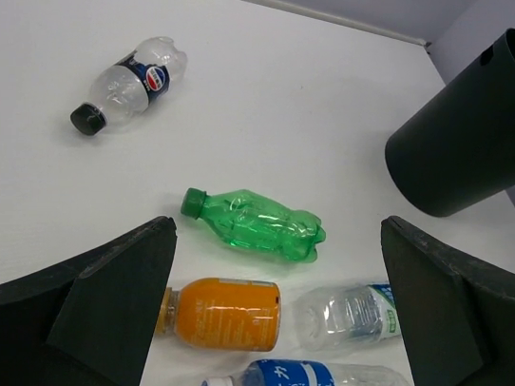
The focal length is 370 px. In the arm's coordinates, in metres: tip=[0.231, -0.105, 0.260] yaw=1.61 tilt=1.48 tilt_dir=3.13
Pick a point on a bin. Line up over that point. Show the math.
Bin: pixel (489, 130)
Spot straight below the gripper: (156, 333)
Gap right in the picture ≈ 0.344 m
Gap up in the picture ≈ 0.247 m
Picture right, in the arm's axes = (cos(yaw), sin(yaw)) = (cos(1.61), sin(1.61)) = (-0.039, 0.999)
Picture up, in the arm's axes = (-sin(yaw), cos(yaw)) = (-0.999, -0.039)
Move = gap right · picture right + gap up · picture up = 0.344 · (-0.039, 0.999) + 0.247 · (-0.999, -0.039) = (-0.260, 0.334) m
Goal = tip + move = (0.231, -0.105) + (-0.260, 0.334) = (-0.029, 0.229) m
Distance to move = √((-0.260)² + 0.334²) = 0.423 m
Lined up already (within 0.02 m)? 0.423 ≥ 0.02, so no
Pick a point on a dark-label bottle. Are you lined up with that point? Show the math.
Dark-label bottle: pixel (128, 87)
Spot straight below the gripper: (156, 333)
Gap right in the picture ≈ -0.082 m
Gap up in the picture ≈ 0.234 m
Picture right, in the arm's axes = (cos(yaw), sin(yaw)) = (cos(1.61), sin(1.61)) = (-0.039, 0.999)
Picture up, in the arm's axes = (-sin(yaw), cos(yaw)) = (-0.999, -0.039)
Move = gap right · picture right + gap up · picture up = -0.082 · (-0.039, 0.999) + 0.234 · (-0.999, -0.039) = (-0.231, -0.091) m
Goal = tip + move = (0.231, -0.105) + (-0.231, -0.091) = (0.000, -0.196) m
Distance to move = √((-0.231)² + (-0.091)²) = 0.248 m
Lined up (within 0.02 m)? 0.248 ≥ 0.02, so no
